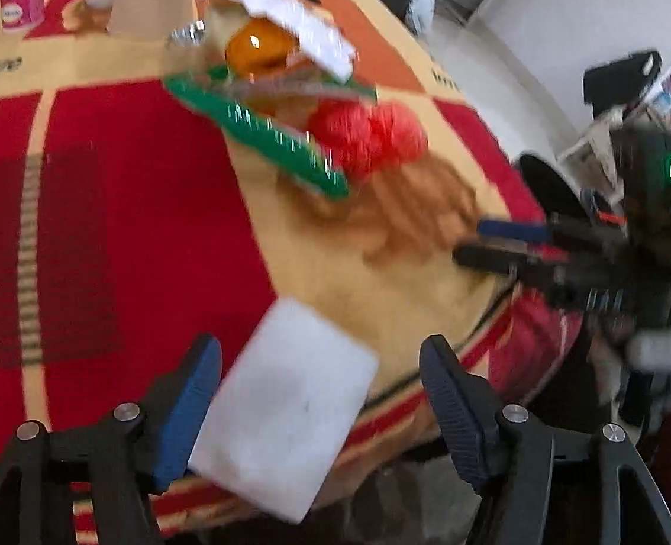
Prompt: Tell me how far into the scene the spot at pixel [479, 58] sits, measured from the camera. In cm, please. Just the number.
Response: 228.0

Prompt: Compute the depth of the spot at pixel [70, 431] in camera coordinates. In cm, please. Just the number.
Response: 6.3

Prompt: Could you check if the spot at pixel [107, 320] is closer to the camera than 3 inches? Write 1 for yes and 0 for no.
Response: 0

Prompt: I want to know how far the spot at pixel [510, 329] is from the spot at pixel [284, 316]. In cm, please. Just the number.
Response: 19.2

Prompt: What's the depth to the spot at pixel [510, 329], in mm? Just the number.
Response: 261

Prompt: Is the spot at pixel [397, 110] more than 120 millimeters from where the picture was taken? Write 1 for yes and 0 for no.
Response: 1

